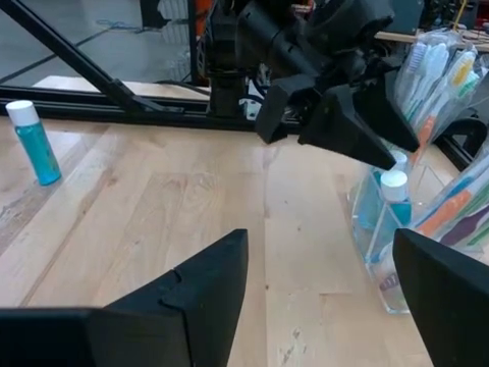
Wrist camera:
What's the span of the blue bottle near [30, 132] along its longest direction?
Answer:
roughly 0.092 metres
please estimate depth for the blue bottle near [30, 132]
Answer:
roughly 0.340 metres
